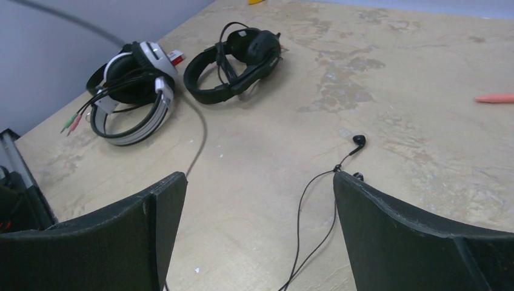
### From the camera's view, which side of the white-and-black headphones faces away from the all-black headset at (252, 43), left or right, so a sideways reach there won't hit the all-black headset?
left

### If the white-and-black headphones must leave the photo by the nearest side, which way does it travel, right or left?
left

